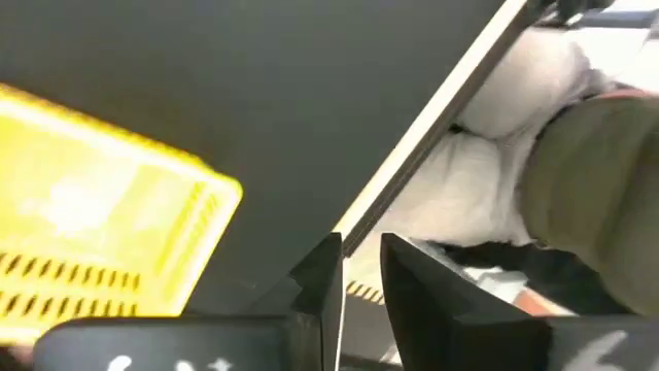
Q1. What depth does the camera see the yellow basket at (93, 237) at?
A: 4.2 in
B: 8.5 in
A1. B

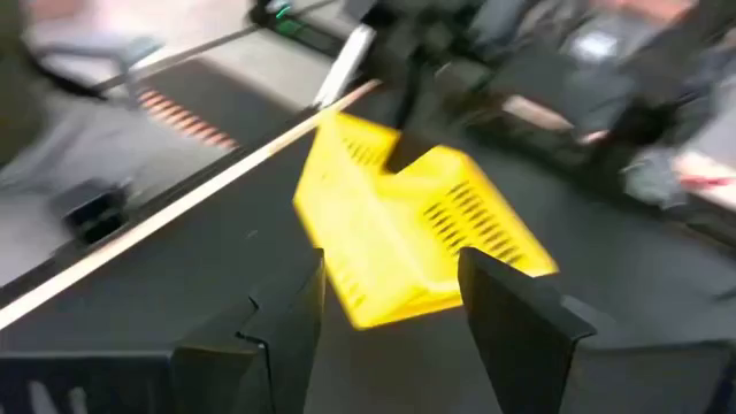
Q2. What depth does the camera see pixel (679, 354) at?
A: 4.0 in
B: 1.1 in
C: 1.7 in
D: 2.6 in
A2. C

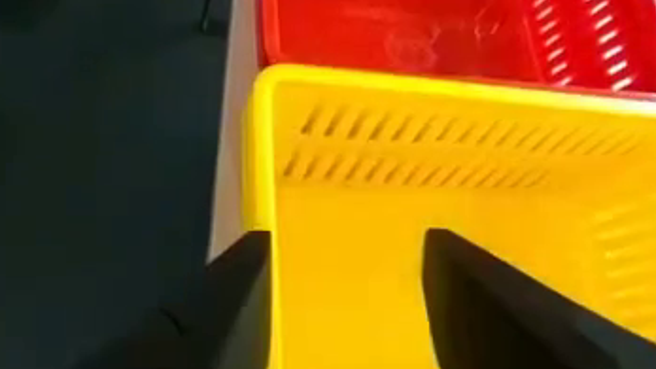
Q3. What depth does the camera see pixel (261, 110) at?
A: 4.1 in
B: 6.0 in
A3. B

